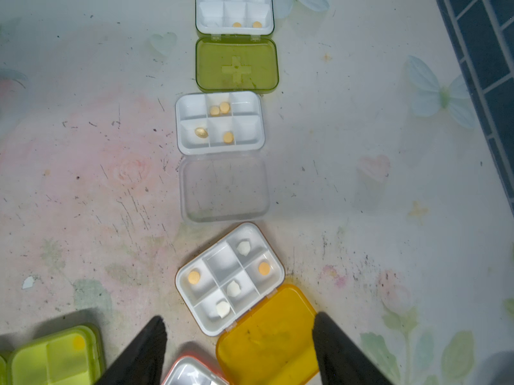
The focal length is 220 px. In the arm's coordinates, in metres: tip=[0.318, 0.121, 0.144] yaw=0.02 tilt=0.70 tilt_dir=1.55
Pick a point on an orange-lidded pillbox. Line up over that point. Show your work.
Orange-lidded pillbox: at (230, 280)
Where the gripper would land: (229, 284)
Offset right in the picture ≈ 0.001 m
Offset up in the picture ≈ 0.003 m
Picture right, in the arm's axes = (cos(yaw), sin(yaw)) = (cos(0.02), sin(0.02)) = (1.000, 0.020)
Picture up, in the arm's axes = (-sin(yaw), cos(yaw)) = (-0.020, 1.000)
Move = offset right × picture right + offset up × picture up = 0.001 × (1.000, 0.020) + 0.003 × (-0.020, 1.000) = (0.001, 0.003) m
Target = tip + move = (0.318, 0.121) + (0.001, 0.003) = (0.319, 0.124) m
Length of the move = √(0.001² + 0.003²) = 0.003 m
Lined up before the move (within 0.02 m)? 0.003 < 0.02, so yes
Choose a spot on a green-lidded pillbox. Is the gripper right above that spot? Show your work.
Green-lidded pillbox: at (236, 65)
Where the gripper would land: (229, 284)
Offset right in the picture ≈ 0.007 m
Offset up in the picture ≈ 0.242 m
Picture right, in the arm's axes = (cos(yaw), sin(yaw)) = (cos(0.02), sin(0.02)) = (1.000, 0.020)
Picture up, in the arm's axes = (-sin(yaw), cos(yaw)) = (-0.020, 1.000)
Move = offset right × picture right + offset up × picture up = 0.007 × (1.000, 0.020) + 0.242 × (-0.020, 1.000) = (0.002, 0.242) m
Target = tip + move = (0.318, 0.121) + (0.002, 0.242) = (0.320, 0.363) m
Length of the move = √(0.002² + 0.242²) = 0.242 m
Lined up (within 0.02 m)? 0.242 ≥ 0.02, so no
